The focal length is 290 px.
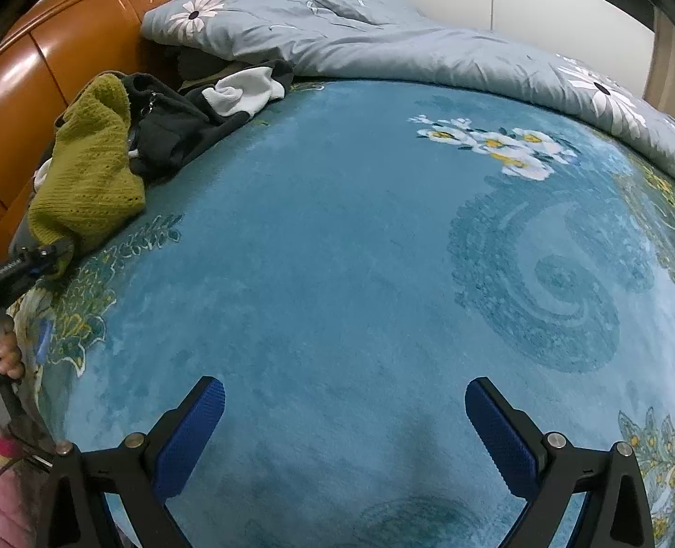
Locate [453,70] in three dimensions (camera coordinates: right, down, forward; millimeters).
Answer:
(197, -362, 378)

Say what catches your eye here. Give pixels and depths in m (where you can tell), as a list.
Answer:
- blue bedspread (344,266): 0.201 m
- grey floral quilt (391,52)
- orange wooden headboard (27,89)

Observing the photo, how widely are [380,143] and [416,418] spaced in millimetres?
281

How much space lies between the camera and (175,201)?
0.293 metres

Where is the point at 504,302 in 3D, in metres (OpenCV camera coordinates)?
(0.110, 0.017, 0.166)

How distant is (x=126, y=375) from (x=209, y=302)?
93mm

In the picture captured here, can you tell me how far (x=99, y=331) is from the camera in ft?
0.639

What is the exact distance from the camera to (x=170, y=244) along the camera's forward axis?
0.803 ft

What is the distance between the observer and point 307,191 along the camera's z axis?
259 millimetres

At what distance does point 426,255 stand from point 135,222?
1.081 ft

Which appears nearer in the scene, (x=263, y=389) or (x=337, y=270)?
(x=263, y=389)

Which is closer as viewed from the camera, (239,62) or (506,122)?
(506,122)

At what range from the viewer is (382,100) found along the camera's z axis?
38.1cm

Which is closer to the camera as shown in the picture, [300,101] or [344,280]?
[344,280]

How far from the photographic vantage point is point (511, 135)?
0.974 feet

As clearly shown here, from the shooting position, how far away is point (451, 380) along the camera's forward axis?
0.144 m

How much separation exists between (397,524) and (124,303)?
27.1 centimetres

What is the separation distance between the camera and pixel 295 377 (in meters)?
0.157
